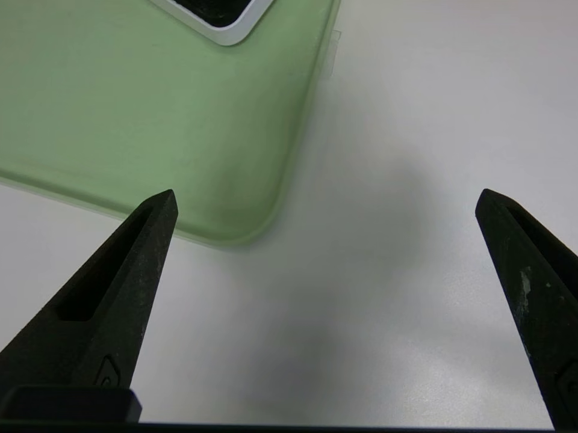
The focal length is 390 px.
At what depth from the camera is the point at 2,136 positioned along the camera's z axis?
268mm

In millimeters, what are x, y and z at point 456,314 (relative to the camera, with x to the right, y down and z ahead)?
(85, 50, 198)

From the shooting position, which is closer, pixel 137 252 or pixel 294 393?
pixel 137 252

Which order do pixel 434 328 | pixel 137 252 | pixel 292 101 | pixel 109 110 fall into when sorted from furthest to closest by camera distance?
pixel 109 110
pixel 292 101
pixel 434 328
pixel 137 252

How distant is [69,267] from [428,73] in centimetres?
24.6

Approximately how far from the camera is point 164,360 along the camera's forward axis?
0.745ft

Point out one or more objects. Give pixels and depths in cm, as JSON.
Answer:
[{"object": "tray", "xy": [114, 120], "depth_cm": 25.1}, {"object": "eraser", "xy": [215, 18], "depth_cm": 21.7}]

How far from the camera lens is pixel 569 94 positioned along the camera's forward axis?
199mm

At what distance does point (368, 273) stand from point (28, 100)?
25.3cm

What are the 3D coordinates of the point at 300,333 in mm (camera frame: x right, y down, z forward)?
(6, 64, 213)

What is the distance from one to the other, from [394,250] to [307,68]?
115 mm

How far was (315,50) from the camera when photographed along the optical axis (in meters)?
0.228

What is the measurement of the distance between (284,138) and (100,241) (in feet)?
0.432

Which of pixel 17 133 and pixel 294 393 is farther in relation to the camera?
pixel 17 133

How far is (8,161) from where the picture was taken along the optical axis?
26.4 centimetres

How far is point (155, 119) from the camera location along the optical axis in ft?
0.802

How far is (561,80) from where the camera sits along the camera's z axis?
201mm

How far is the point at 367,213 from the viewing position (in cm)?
21.3
